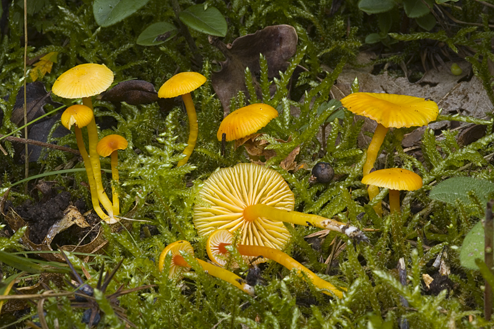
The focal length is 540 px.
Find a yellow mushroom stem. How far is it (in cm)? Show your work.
Location: (97, 161)
Edge pixels: (84, 97), (109, 222)
Apparent size = sqrt((109 - 84)^2 + (222 - 97)^2) = 127 px
Actual size: about 4.1 cm
Depth = focal length * actual size / apparent size = 540 * 4.1 / 127 = 17.4 cm
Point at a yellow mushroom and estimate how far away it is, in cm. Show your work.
Location: (255, 206)
Edge pixels: (199, 194), (365, 236)
Apparent size = sqrt((365 - 199)^2 + (236 - 194)^2) = 171 px
Actual size: about 5.5 cm
Depth = focal length * actual size / apparent size = 540 * 5.5 / 171 = 17.4 cm
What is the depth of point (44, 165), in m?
0.20
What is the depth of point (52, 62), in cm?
22.4
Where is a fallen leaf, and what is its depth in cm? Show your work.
Location: (249, 58)
Edge pixels: (213, 88), (294, 29)
Apparent size = sqrt((294 - 213)^2 + (88 - 29)^2) = 100 px
Actual size: about 3.9 cm
Depth = focal length * actual size / apparent size = 540 * 3.9 / 100 = 21.1 cm
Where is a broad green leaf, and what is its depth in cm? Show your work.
Location: (204, 20)
Edge pixels: (180, 12), (227, 28)
Apparent size = sqrt((227 - 180)^2 + (28 - 12)^2) = 50 px
Actual size: about 1.8 cm
Depth = focal length * actual size / apparent size = 540 * 1.8 / 50 = 19.4 cm
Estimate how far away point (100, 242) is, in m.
0.17
